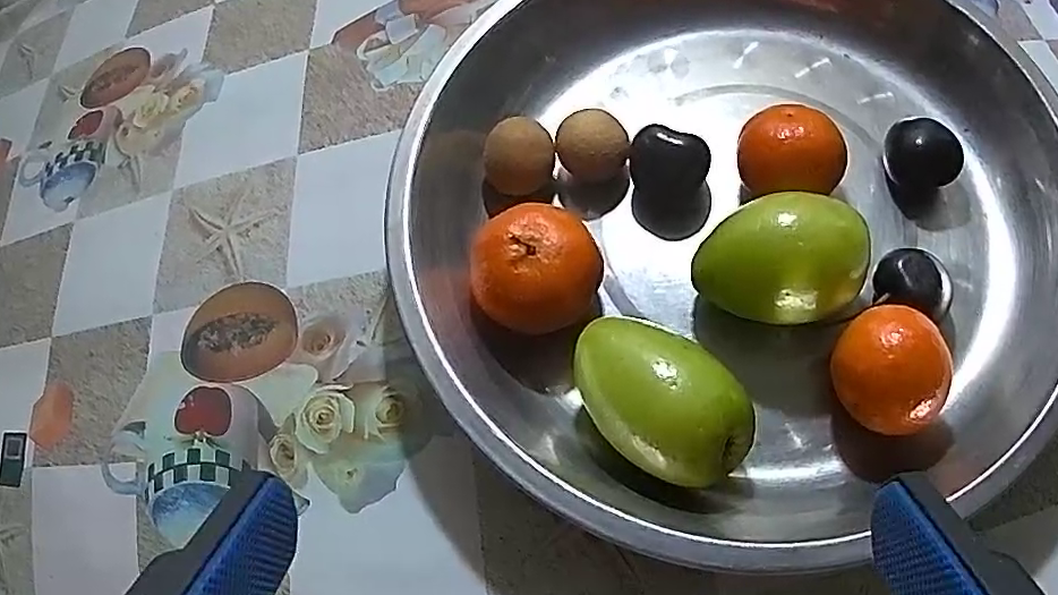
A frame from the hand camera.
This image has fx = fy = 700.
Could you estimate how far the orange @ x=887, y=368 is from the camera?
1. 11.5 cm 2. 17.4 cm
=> 2.
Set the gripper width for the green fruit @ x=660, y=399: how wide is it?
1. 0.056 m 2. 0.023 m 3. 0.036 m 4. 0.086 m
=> 3.
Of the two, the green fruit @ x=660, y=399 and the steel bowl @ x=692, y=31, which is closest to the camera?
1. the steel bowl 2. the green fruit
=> 2.
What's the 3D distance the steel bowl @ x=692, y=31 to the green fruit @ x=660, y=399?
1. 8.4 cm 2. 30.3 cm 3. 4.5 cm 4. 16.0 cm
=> 4.
